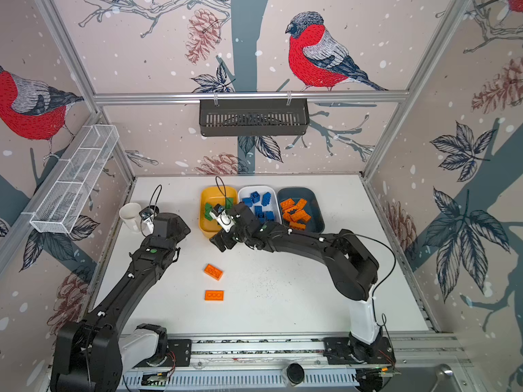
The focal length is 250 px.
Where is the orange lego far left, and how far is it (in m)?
(211, 270), 0.907 m
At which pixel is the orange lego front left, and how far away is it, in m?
(210, 294), 0.854 m
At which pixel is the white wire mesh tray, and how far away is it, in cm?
(91, 149), 89.4 cm
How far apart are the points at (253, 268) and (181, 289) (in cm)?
27.1
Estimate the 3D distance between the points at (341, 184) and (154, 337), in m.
1.013
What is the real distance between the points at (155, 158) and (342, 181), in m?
0.922
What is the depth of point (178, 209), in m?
1.097
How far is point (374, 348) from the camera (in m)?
0.631
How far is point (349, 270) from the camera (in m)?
0.513
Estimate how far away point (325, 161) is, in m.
1.229
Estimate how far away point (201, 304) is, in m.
0.848
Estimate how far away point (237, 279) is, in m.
0.898
